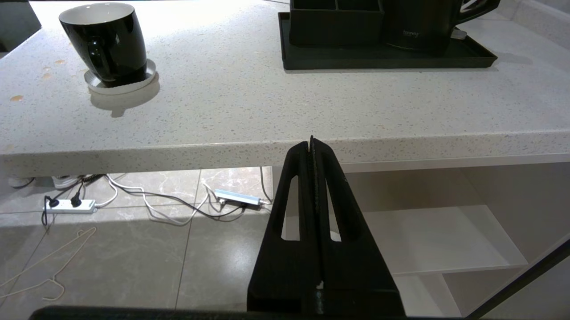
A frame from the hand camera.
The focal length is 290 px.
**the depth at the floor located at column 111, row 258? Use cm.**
Around 109.6 cm.

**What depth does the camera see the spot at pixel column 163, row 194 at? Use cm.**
The camera is 129.8 cm from the spot at pixel column 163, row 194.

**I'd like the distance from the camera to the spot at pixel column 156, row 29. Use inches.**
23.3 in.

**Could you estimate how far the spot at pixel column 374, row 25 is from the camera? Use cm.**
It's 48.9 cm away.

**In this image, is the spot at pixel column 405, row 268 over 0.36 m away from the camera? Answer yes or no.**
yes

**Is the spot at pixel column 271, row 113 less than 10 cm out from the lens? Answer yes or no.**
no

